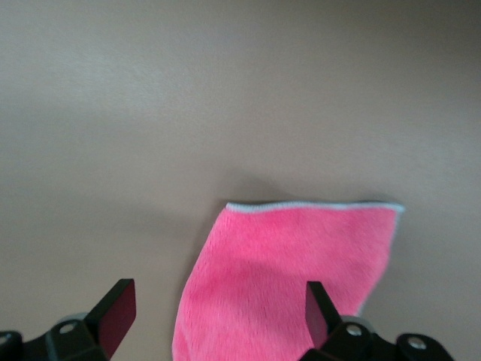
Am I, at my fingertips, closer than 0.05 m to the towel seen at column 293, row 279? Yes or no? No.
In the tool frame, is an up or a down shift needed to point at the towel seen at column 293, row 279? Down.
